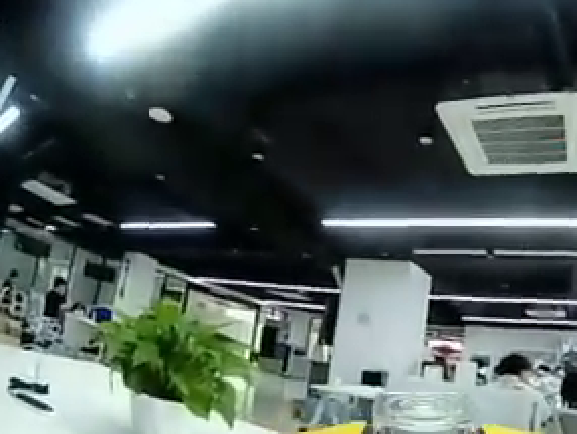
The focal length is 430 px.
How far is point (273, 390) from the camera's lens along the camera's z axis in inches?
191.87

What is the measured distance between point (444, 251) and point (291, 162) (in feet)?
6.721

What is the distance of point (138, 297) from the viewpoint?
534.6 centimetres

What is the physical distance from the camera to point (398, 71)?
2.324 m

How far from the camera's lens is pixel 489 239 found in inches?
156.63

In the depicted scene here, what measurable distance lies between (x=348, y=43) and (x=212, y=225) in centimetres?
344.0

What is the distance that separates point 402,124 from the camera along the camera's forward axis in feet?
9.021

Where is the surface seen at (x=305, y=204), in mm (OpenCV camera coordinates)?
(174, -121, 4309)

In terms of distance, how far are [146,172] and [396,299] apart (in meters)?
3.141

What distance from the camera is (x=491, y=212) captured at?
3.484 m

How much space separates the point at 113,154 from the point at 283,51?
2.586 m

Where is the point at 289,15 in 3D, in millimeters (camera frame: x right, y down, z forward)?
(-52, -1100, 2165)

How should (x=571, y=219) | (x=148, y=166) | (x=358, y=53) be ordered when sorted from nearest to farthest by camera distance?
(x=358, y=53) → (x=571, y=219) → (x=148, y=166)

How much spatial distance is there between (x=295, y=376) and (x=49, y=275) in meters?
3.698

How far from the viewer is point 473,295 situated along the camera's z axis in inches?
167.54

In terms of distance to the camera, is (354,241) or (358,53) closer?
(358,53)

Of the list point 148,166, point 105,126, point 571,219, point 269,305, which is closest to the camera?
point 571,219

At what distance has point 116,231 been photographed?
220.43 inches

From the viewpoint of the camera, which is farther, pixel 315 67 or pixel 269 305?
pixel 269 305

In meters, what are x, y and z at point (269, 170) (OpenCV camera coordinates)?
(-0.179, -0.412, 3.813)

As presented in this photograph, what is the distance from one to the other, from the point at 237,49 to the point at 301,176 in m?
1.505

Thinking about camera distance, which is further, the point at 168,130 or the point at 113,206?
the point at 113,206

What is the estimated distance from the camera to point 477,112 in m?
2.211
